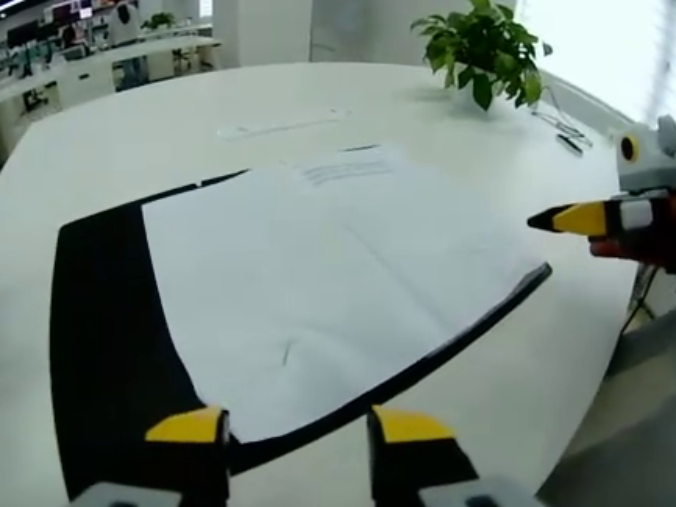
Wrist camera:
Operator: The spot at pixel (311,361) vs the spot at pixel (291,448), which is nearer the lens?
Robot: the spot at pixel (291,448)
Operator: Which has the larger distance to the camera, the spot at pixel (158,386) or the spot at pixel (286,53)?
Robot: The spot at pixel (286,53).
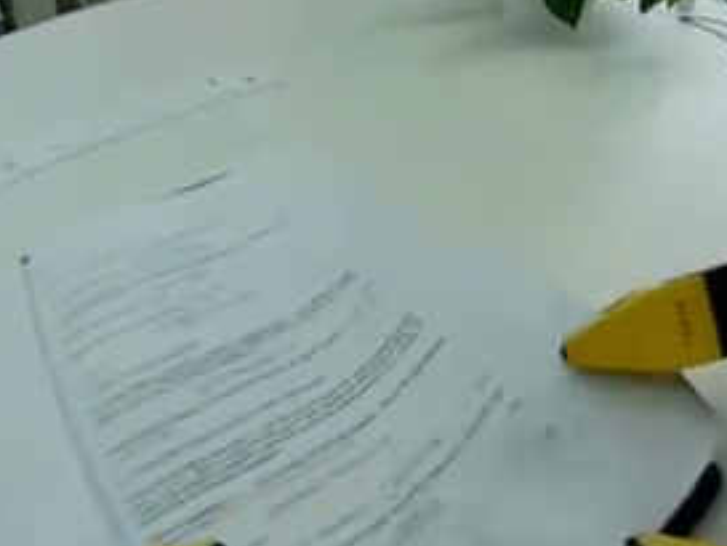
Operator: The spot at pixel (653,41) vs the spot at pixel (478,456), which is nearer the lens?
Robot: the spot at pixel (478,456)
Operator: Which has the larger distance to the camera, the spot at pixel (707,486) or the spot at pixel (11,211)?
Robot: The spot at pixel (11,211).
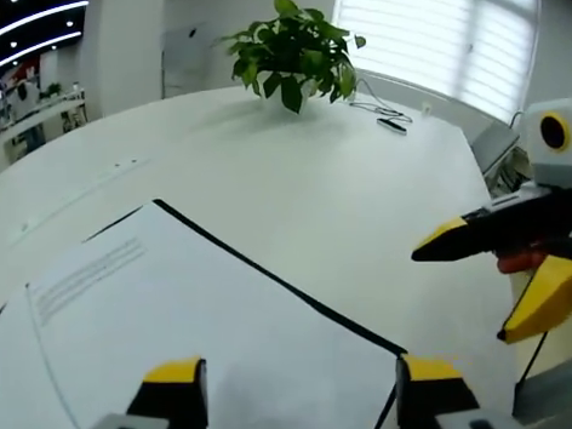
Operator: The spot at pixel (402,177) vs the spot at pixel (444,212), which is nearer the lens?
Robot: the spot at pixel (444,212)
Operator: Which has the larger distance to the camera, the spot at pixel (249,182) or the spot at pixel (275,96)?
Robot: The spot at pixel (275,96).
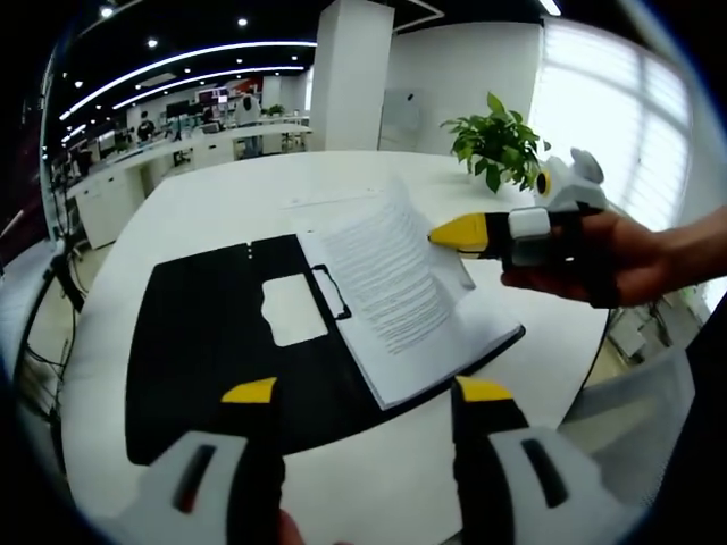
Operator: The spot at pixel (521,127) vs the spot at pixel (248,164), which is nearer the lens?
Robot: the spot at pixel (521,127)
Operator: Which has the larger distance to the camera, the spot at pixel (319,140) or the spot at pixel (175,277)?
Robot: The spot at pixel (319,140).
